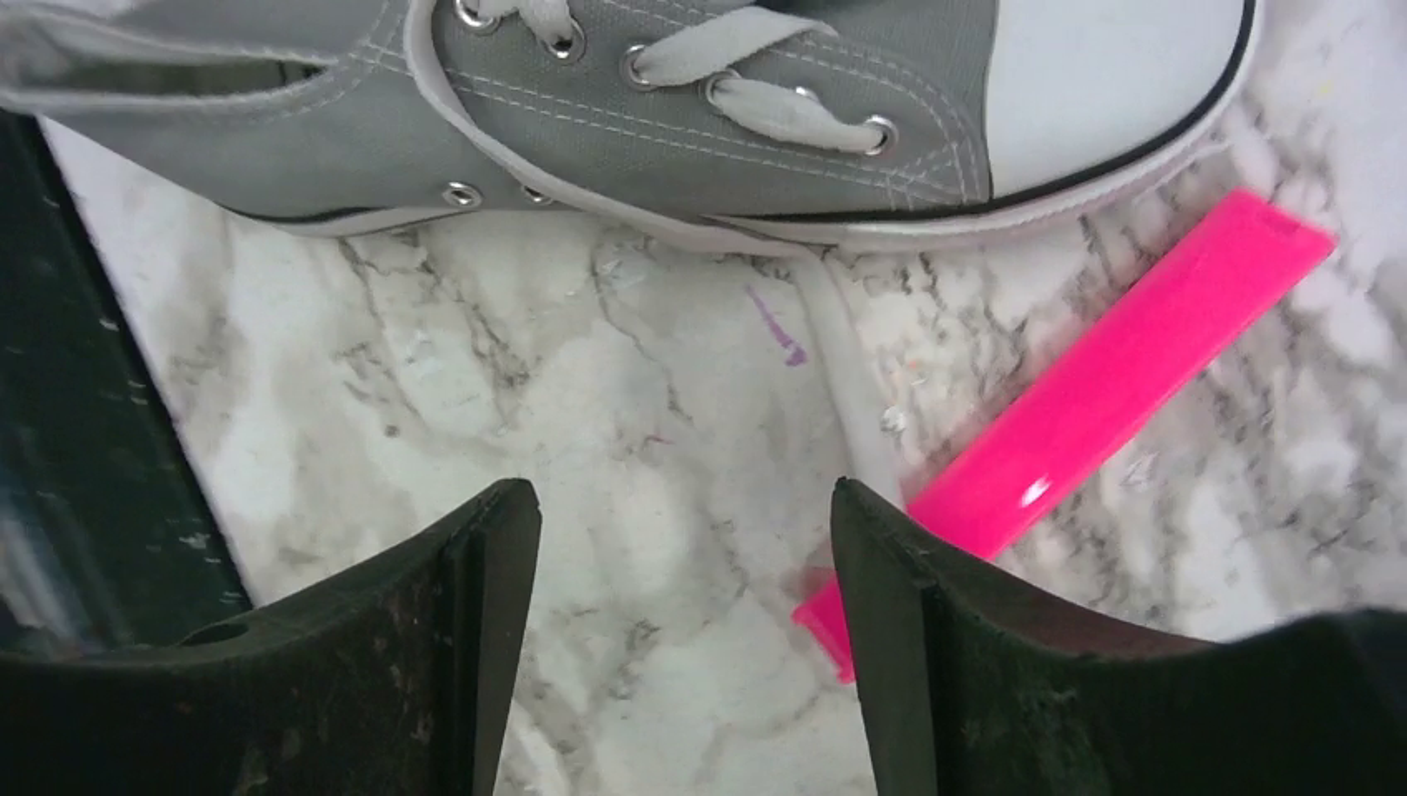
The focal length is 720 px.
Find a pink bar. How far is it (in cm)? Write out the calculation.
Position in the image: (1248, 252)
Edges: (1083, 335), (1153, 411)
Size in the image = √((1153 - 1083)² + (411 - 335)²) = 103 px
Physical size ≈ 2.4 cm
Distance from the camera = focal length × physical size / size in the image = 720 × 2.4 / 103 = 16.8 cm
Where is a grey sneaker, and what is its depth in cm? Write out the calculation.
Position in the image: (856, 123)
Edges: (70, 126), (1210, 126)
Size in the image = 1210 - 70 = 1140 px
Physical size ≈ 24.0 cm
Distance from the camera = focal length × physical size / size in the image = 720 × 24.0 / 1140 = 15.2 cm
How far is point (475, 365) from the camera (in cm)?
21.2
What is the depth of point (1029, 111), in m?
0.142
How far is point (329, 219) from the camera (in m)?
0.183
